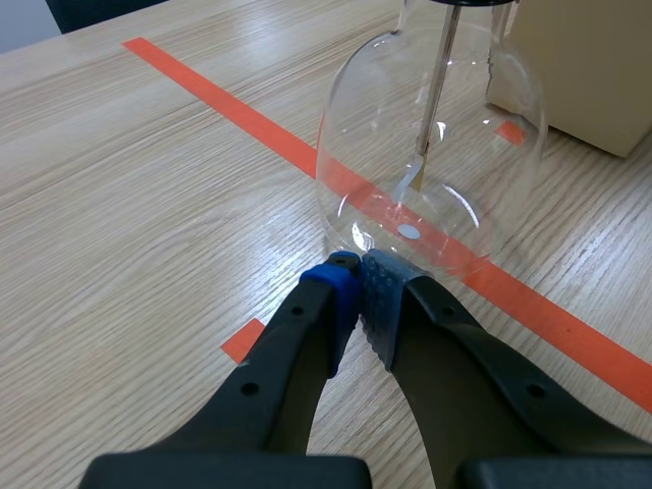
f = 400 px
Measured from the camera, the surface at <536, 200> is 22.3 cm away.
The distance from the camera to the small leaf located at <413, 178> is 14.8 cm.
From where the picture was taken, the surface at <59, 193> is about 23.7 cm away.
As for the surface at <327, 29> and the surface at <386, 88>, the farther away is the surface at <327, 29>.
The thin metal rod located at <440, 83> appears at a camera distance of 13.0 cm.
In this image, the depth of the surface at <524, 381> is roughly 6.9 cm.
